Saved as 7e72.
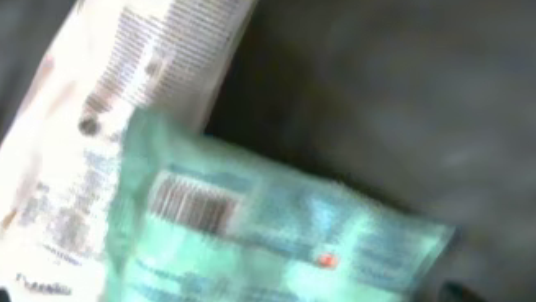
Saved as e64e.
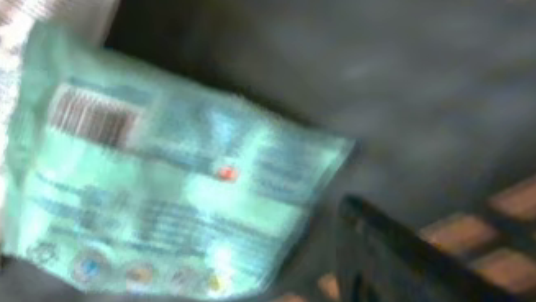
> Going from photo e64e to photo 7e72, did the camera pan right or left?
left
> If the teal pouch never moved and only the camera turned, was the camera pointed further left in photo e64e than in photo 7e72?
no
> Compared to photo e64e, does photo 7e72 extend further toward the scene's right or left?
left
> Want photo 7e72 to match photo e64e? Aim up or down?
down
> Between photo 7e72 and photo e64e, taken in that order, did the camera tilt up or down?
down
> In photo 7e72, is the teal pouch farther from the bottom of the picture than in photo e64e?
no
